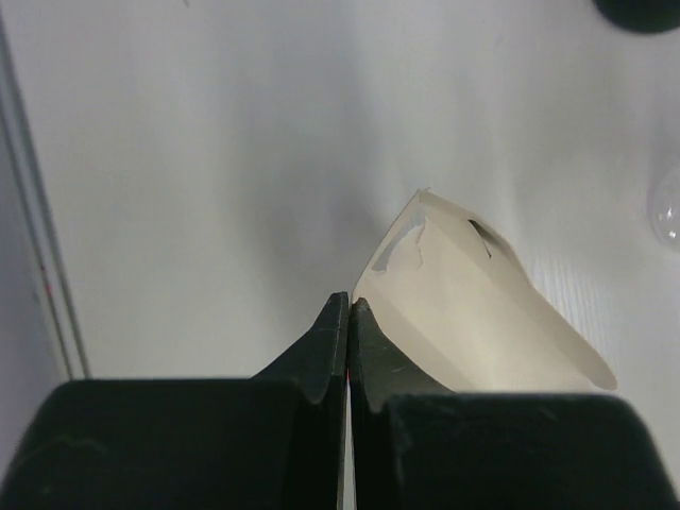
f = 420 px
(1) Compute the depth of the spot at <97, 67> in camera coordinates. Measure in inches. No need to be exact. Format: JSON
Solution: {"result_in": 13}
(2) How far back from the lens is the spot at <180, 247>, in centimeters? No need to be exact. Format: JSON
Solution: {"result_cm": 33}
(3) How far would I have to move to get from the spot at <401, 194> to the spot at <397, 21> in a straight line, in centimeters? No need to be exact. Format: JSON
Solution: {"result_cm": 13}
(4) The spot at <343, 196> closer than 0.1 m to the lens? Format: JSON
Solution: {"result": false}
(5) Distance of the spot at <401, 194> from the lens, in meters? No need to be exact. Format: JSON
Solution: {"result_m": 0.32}
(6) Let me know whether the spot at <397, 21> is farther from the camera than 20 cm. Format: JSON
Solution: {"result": true}
